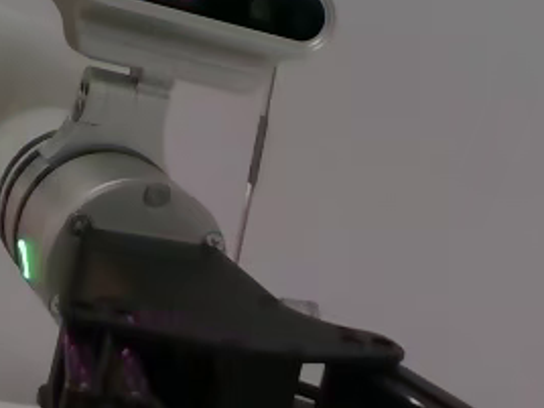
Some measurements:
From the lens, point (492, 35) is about 28.8 in away.
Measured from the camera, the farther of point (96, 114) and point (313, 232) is point (313, 232).
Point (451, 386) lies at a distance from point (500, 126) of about 6.7 in.
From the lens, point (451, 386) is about 30.9 in away.
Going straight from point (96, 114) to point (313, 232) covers 14.5 in.
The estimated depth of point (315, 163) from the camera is 29.3 in.
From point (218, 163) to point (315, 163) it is 2.3 in.
